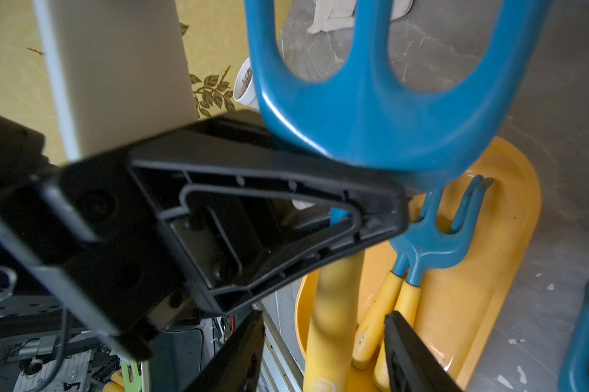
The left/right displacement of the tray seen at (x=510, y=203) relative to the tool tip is 0.17 meters to the right.
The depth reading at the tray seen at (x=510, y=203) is 0.19 meters.
